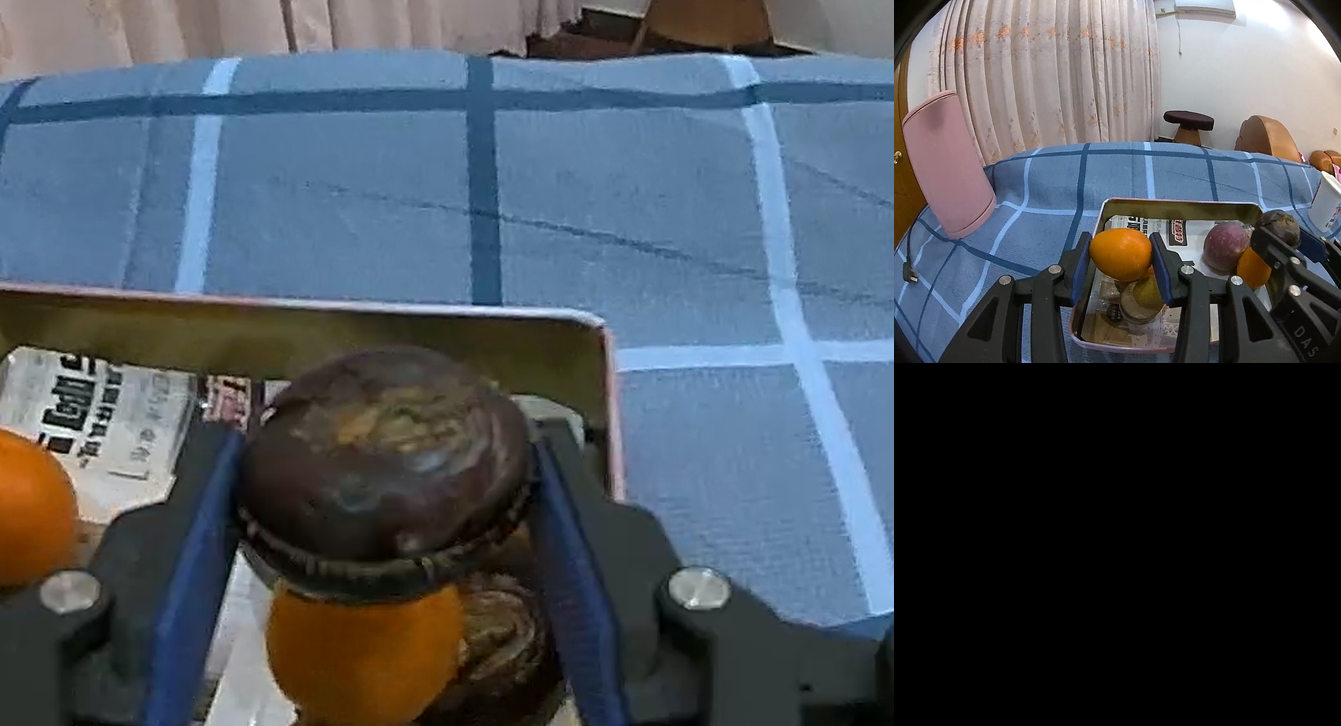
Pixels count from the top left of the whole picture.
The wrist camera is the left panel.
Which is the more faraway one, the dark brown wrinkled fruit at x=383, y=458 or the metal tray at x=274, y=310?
The metal tray.

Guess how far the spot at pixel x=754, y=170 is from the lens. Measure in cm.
26.3 centimetres.

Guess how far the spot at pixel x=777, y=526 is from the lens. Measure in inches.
7.7 inches.

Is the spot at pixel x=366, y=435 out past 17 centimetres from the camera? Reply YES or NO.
NO.

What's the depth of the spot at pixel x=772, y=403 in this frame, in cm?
22.8 centimetres.

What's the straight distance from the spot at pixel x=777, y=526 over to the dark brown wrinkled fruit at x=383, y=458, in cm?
13.9 centimetres.

